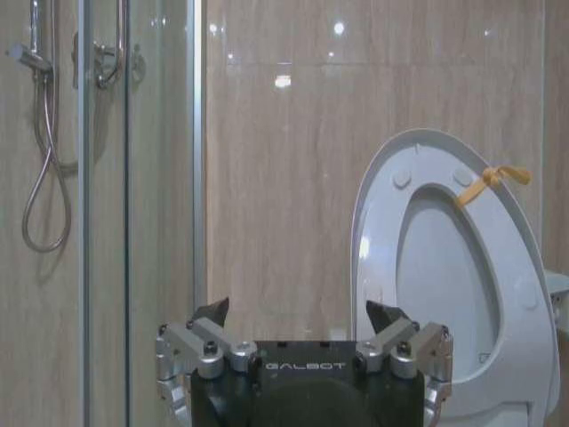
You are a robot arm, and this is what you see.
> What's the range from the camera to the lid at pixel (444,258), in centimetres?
About 63.2 cm from the camera.
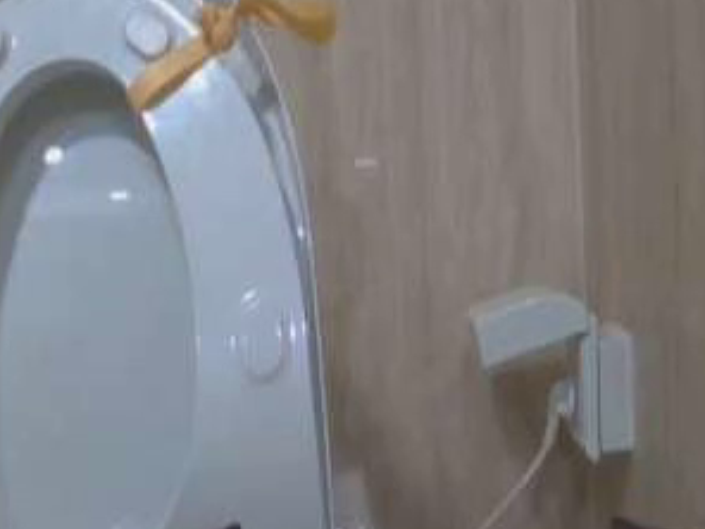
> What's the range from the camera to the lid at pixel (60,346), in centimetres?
About 60.7 cm from the camera.
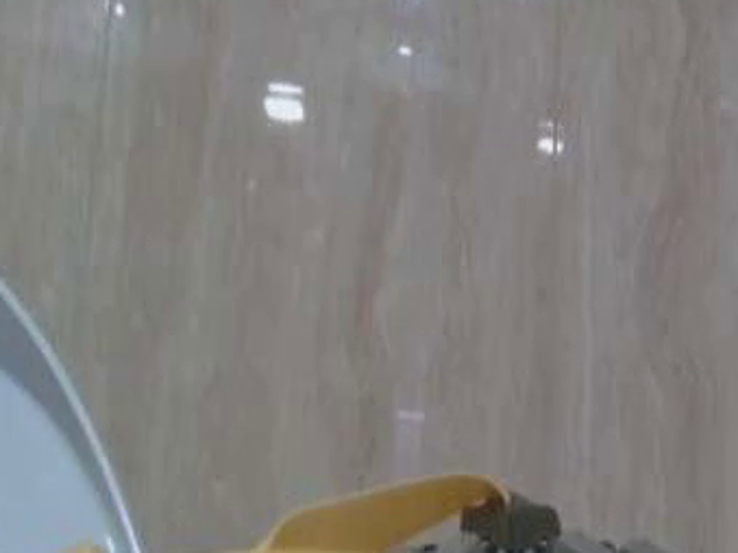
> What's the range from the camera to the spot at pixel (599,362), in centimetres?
About 62.4 cm from the camera.
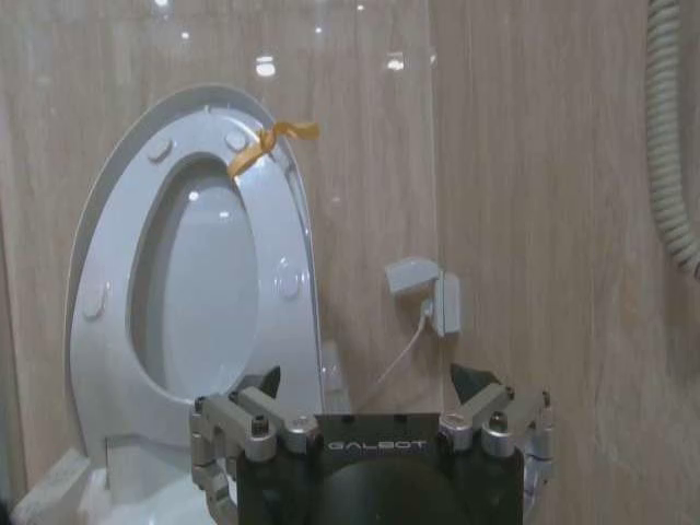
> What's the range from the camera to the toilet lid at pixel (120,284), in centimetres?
About 53.0 cm from the camera.
